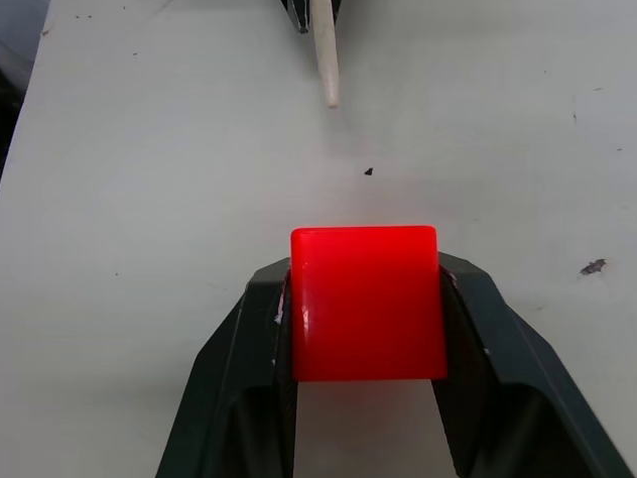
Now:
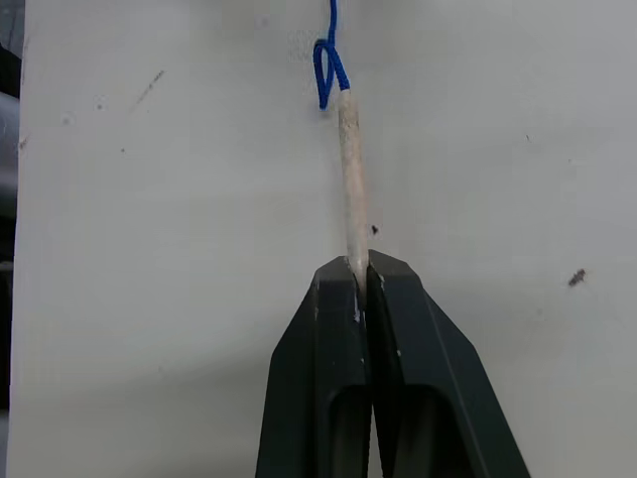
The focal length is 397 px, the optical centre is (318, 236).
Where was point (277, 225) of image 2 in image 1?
[268, 147]
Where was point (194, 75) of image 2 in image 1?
out of view
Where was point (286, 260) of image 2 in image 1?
[268, 184]
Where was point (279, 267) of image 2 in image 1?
[259, 189]
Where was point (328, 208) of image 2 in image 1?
[324, 139]
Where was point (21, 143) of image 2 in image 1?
[45, 31]
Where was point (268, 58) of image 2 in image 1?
out of view
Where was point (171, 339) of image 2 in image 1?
[137, 239]
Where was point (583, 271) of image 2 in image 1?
[602, 261]
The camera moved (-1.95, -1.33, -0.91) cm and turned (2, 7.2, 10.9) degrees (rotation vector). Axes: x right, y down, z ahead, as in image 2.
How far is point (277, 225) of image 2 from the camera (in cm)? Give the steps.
Match in image 1: (268, 147)
Lens distortion: small
With the camera's turn undone = (268, 147) rotated by (-2, -7.2, -10.9) degrees = (202, 175)
Shift in x = 202 − 277 = -75 px
Pixels from centre = 202 − 318 = -116 px
Depth = (focal length × move right − pixels from centre × move ahead) / shift = (397 × (-1.95) − (-116) × (-0.91)) / (-75) = (-774.15 − 105.56) / (-75) = -879.71 / (-75) = 11.7 cm
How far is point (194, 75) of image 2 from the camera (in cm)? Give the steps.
Match in image 1: out of view, so can't triangulate
Estimated depth ≈ 14.0 cm
